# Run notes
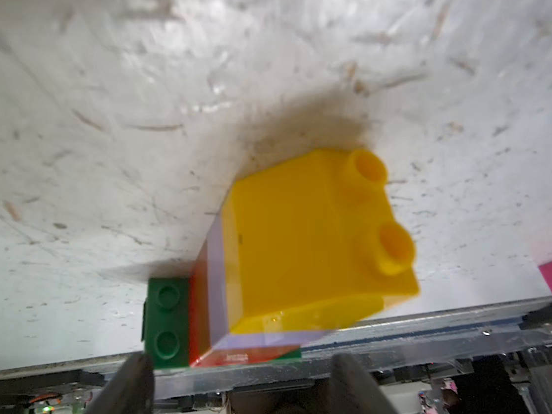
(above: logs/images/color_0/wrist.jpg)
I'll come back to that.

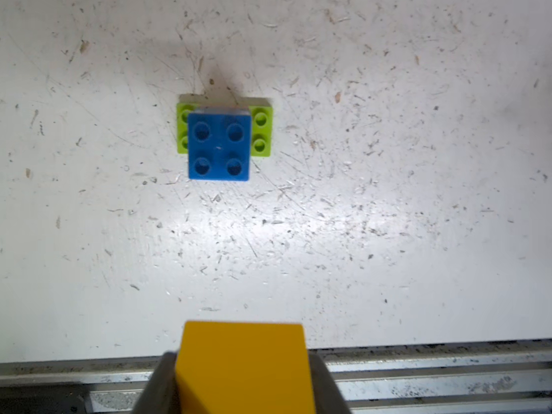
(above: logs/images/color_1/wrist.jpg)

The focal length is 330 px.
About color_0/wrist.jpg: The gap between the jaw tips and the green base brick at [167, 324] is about 4.3 centimetres.
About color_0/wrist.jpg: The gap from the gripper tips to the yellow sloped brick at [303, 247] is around 4.8 centimetres.
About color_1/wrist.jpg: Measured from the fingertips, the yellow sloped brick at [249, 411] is 2.9 centimetres away.
